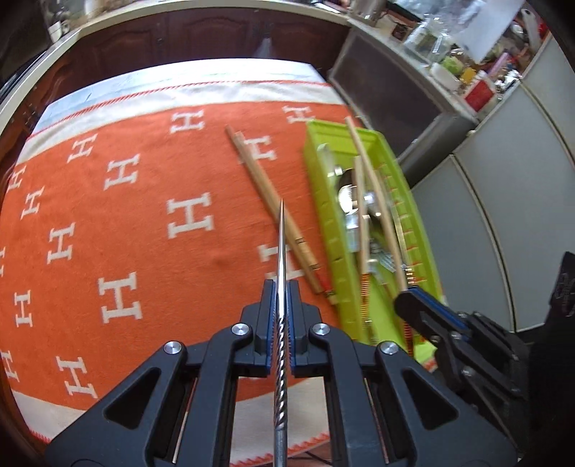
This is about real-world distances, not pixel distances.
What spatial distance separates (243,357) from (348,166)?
28.7 centimetres

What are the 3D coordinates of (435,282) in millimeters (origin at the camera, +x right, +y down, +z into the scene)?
(175, 64, 201)

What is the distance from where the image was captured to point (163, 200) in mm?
214

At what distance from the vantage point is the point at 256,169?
9.96 inches

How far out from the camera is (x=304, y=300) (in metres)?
0.208

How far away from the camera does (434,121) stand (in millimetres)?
485

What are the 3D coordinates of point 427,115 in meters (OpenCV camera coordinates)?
(0.442, -0.333, 0.503)

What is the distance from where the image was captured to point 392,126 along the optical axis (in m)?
0.646

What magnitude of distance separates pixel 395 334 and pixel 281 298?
18.4 centimetres

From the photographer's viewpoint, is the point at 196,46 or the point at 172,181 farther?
the point at 196,46

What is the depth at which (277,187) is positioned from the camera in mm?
255

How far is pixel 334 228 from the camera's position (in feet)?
0.714

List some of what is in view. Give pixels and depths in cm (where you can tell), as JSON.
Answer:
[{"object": "orange cloth", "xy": [144, 222], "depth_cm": 20.0}, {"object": "metal chopstick", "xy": [280, 245]}, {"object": "green tray", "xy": [324, 222], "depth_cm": 23.7}]

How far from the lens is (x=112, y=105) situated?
25.5 centimetres

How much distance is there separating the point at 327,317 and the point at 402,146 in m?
0.659

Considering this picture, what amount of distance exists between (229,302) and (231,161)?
163 mm

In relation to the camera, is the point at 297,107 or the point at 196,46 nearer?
the point at 297,107

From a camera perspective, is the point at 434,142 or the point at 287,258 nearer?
the point at 287,258
